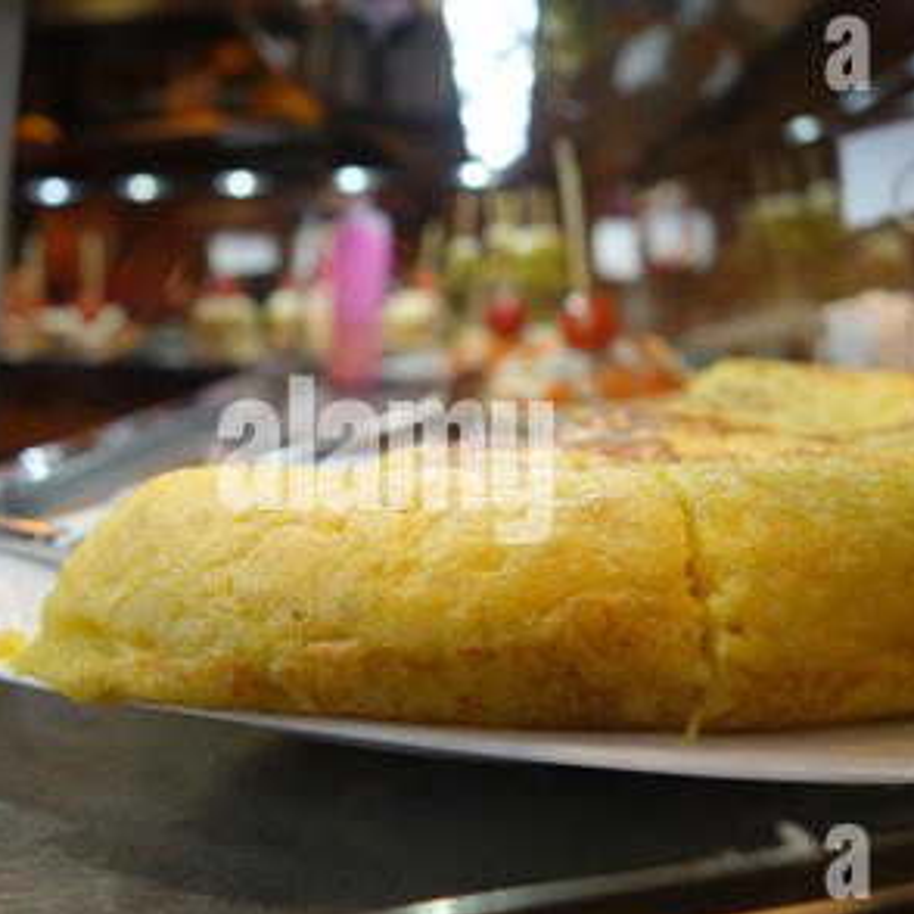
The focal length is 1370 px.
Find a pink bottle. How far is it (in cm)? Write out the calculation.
Position in the image: (359, 293)
Endpoints: (352, 387), (368, 203)
Apparent size = √((368 - 352)² + (387 - 203)²) = 185 px
Physical size ≈ 18.0 cm
Distance from the camera = focal length · physical size / apparent size = 1370 · 18.0 / 185 = 133.3 cm
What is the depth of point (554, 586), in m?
0.537
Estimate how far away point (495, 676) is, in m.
0.534
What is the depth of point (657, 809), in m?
0.549
